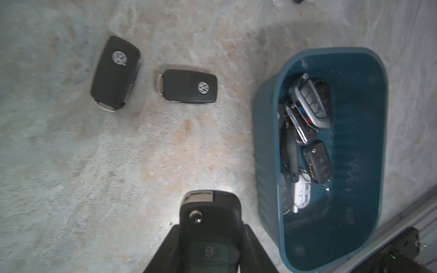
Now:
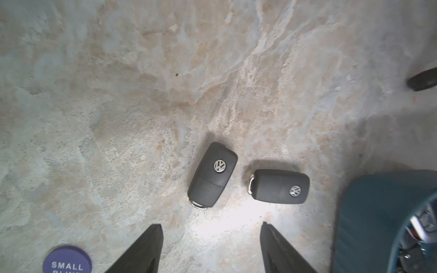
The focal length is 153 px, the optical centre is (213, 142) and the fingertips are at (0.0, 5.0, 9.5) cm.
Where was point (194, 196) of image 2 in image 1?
[97, 93]
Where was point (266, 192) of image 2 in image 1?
[173, 88]
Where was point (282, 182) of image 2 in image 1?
[190, 79]
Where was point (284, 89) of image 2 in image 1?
out of view
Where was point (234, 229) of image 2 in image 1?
[155, 139]
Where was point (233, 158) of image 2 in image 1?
[133, 50]
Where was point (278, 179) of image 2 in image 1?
[185, 76]
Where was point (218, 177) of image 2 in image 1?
[120, 70]
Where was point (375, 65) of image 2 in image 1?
out of view
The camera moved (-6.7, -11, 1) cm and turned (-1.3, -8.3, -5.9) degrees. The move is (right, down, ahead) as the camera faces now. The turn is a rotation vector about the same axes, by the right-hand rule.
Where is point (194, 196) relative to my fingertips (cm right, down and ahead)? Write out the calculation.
In image 1: (97, 93)
Lens distortion: small
Without the rotation = (97, 93) rotated by (1.3, 8.3, 5.9) degrees = (133, 84)
Shift in y = 84 - 196 = -112 px
Pixels from centre = 84 - 142 = -58 px
Depth = (focal length * move down - pixels from centre * move ahead) / shift = (153 * (-11) - (-58) * 1) / (-112) = (-1683 - (-58)) / (-112) = -1625 / (-112) = 14.5 cm
Right of the camera: about -1.8 cm
Down from the camera: about 4.8 cm
From the fingertips = (right, down, depth) - fingertips = (-1.8, 4.8, 14.5) - (0.0, 5.0, 9.5) = (-1.8, -0.2, 5.0) cm
Between the fingers? no
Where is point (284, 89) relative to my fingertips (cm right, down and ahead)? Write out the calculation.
In image 1: out of view, so can't triangulate
Depth by eye: about 16.0 cm
Right of the camera: about 7.5 cm
Down from the camera: about -5.2 cm
From the fingertips = (right, down, depth) - fingertips = (7.5, -5.2, 16.0) - (0.0, 5.0, 9.5) = (7.5, -10.2, 6.5) cm
Between the fingers? no
